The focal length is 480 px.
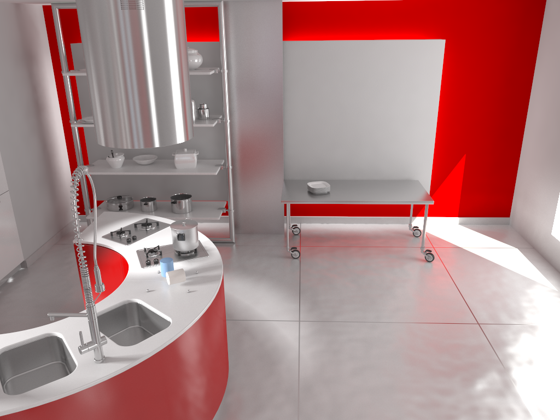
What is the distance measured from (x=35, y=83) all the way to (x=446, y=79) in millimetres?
4550

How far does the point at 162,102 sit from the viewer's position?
9.78 feet

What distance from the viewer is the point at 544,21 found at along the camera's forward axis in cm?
519

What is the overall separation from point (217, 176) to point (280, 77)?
4.47ft

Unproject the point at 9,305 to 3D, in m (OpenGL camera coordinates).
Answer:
(-2.47, -0.87, -4.42)

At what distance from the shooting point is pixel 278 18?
16.4 ft

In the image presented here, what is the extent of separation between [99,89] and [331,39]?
3.19 metres

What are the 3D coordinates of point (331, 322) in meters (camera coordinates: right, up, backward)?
(0.43, -0.96, -4.11)

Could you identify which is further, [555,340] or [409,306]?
[409,306]

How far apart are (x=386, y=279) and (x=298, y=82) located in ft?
7.53

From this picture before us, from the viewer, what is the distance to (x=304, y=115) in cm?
541

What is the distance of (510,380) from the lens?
134 inches

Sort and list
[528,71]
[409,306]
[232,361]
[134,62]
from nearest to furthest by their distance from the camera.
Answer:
[134,62]
[232,361]
[409,306]
[528,71]

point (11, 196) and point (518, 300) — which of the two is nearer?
point (518, 300)

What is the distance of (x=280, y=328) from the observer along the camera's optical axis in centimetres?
403

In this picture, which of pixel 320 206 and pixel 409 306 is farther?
pixel 320 206

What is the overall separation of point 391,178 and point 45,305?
384 centimetres

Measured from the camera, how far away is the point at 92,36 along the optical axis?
2.83 metres

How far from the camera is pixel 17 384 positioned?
7.94 feet

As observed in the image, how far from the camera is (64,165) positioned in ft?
19.4

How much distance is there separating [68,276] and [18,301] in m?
0.53

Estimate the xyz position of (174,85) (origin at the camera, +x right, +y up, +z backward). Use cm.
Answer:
(-65, 78, -302)

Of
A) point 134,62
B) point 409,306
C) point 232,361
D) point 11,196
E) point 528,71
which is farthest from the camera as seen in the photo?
point 528,71
